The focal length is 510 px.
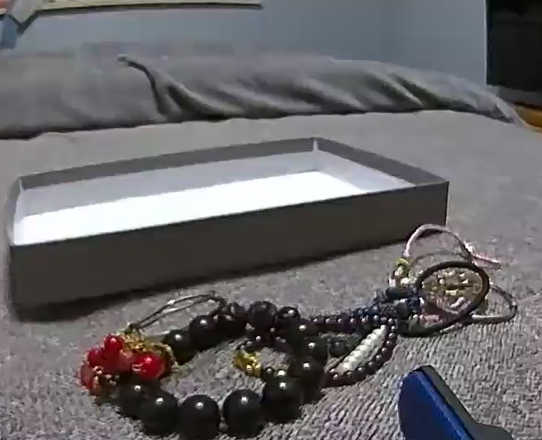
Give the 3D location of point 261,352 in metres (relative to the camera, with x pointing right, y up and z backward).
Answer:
(-0.003, -0.058, -0.219)

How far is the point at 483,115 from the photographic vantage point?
1.000m

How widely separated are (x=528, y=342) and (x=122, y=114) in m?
0.749

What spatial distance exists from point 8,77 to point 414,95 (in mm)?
776

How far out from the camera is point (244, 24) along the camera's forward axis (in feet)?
7.983

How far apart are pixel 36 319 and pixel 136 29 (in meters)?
2.289

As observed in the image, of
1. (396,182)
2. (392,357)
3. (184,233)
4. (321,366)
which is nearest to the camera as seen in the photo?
(321,366)

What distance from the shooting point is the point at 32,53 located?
1250 mm

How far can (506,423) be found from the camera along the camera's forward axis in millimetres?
171

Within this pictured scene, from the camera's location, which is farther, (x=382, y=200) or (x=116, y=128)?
(x=116, y=128)

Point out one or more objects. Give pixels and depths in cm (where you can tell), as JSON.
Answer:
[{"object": "shallow grey box", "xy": [227, 261], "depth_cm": 28.5}, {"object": "big dark bead bracelet", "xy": [235, 401]}]

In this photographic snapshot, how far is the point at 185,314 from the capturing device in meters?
0.247

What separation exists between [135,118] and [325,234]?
1.987 feet

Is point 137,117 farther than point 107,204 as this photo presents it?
Yes

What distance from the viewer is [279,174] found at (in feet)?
1.634

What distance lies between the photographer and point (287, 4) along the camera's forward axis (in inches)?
97.45

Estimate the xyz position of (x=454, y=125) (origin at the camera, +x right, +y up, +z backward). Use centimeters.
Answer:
(31.4, 15.9, -81.9)

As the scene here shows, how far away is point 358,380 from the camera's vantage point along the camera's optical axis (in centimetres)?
19.5
